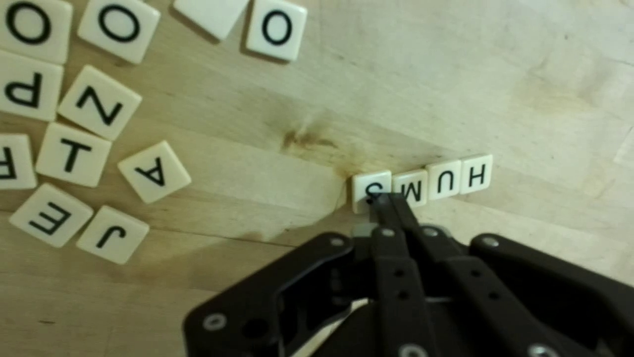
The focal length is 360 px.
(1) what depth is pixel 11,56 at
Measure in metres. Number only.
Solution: 0.107
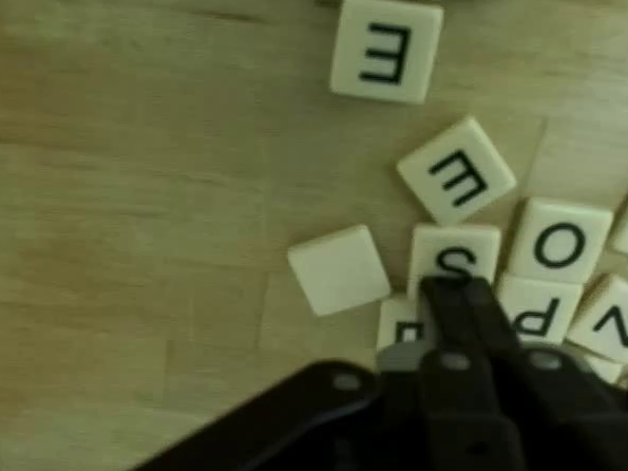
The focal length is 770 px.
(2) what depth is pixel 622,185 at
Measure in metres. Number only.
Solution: 0.165
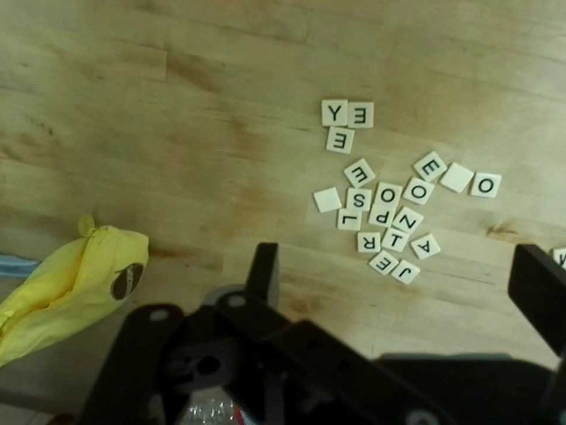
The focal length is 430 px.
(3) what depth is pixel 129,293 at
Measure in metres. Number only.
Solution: 0.398
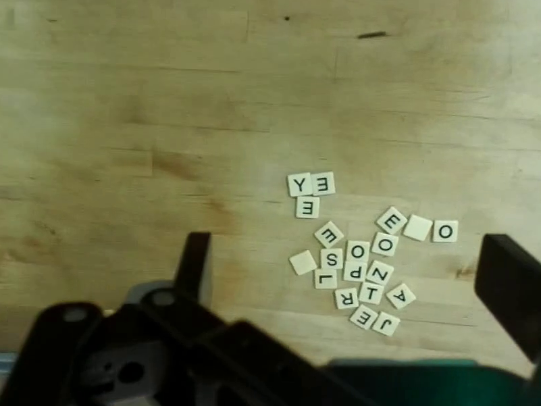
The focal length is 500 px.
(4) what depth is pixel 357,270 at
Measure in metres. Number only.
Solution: 0.432
